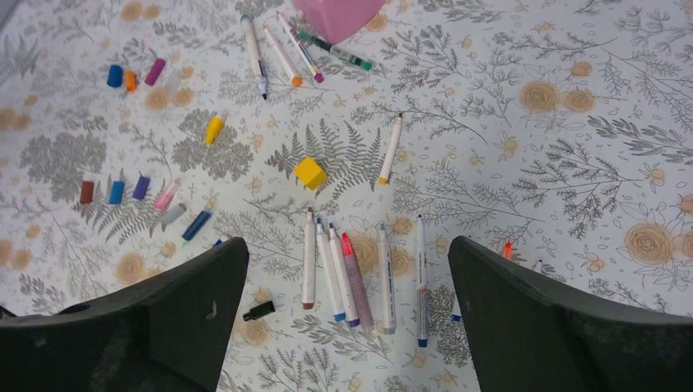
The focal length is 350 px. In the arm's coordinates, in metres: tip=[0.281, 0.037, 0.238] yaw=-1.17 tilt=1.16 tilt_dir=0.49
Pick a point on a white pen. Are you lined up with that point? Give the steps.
White pen: at (383, 245)
Where the gripper would land, going straight down: (395, 278)
Gap right in the picture ≈ -0.011 m
Gap up in the picture ≈ 0.033 m
Picture right, in the arm's axes = (cos(yaw), sin(yaw)) = (cos(-1.17), sin(-1.17)) = (0.390, -0.921)
Picture up, in the arm's axes = (-sin(yaw), cos(yaw)) = (0.921, 0.390)
Move = gap right * picture right + gap up * picture up = -0.011 * (0.390, -0.921) + 0.033 * (0.921, 0.390) = (0.026, 0.023) m
New position = tip + move = (0.281, 0.037) + (0.026, 0.023) = (0.307, 0.060) m
Length of the move = sqrt(0.026^2 + 0.023^2) = 0.035 m
Lined up (within 0.02 m)? 0.035 >= 0.02, so no
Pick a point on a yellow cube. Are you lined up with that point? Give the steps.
Yellow cube: at (309, 171)
Where the gripper would land, going straight down: (395, 278)
Gap right in the picture ≈ -0.089 m
Gap up in the picture ≈ 0.116 m
Picture right, in the arm's axes = (cos(yaw), sin(yaw)) = (cos(-1.17), sin(-1.17)) = (0.390, -0.921)
Picture up, in the arm's axes = (-sin(yaw), cos(yaw)) = (0.921, 0.390)
Move = gap right * picture right + gap up * picture up = -0.089 * (0.390, -0.921) + 0.116 * (0.921, 0.390) = (0.072, 0.127) m
New position = tip + move = (0.281, 0.037) + (0.072, 0.127) = (0.353, 0.164) m
Length of the move = sqrt(0.072^2 + 0.127^2) = 0.146 m
Lined up (within 0.02 m)? 0.146 >= 0.02, so no
